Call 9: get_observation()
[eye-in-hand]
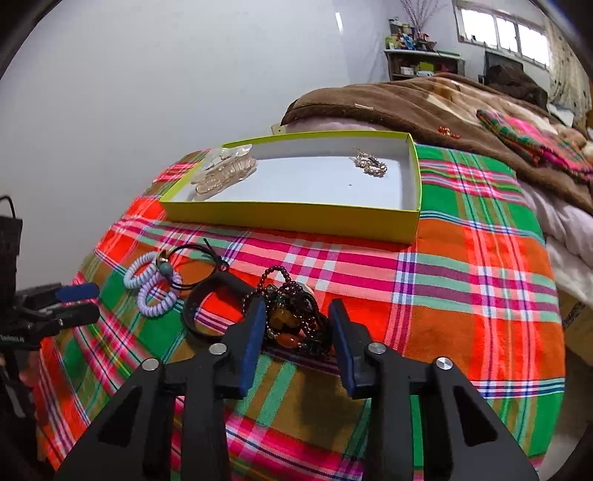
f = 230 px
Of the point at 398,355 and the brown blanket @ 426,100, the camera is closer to the point at 398,355.
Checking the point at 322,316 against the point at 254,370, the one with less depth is the point at 254,370.
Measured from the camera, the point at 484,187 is 7.0 inches away.
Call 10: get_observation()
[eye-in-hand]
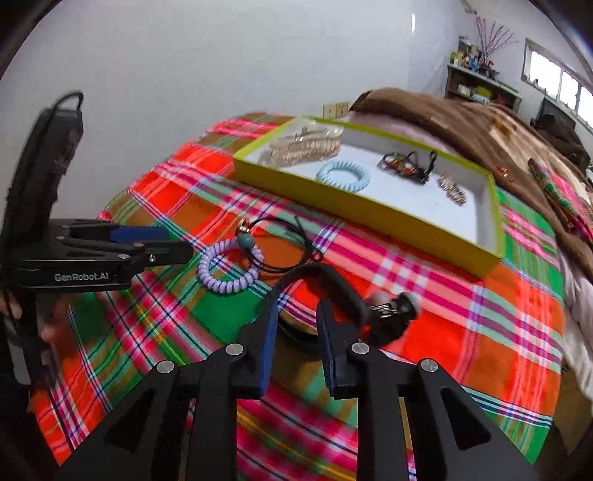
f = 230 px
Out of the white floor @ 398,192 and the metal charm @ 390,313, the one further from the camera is the white floor.
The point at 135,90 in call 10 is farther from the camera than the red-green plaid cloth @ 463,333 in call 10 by 15.7 inches.
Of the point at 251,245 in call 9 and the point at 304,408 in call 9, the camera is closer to the point at 304,408 in call 9.
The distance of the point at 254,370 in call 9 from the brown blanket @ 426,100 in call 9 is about 26.1 inches.
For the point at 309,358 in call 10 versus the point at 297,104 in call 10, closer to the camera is the point at 309,358 in call 10.
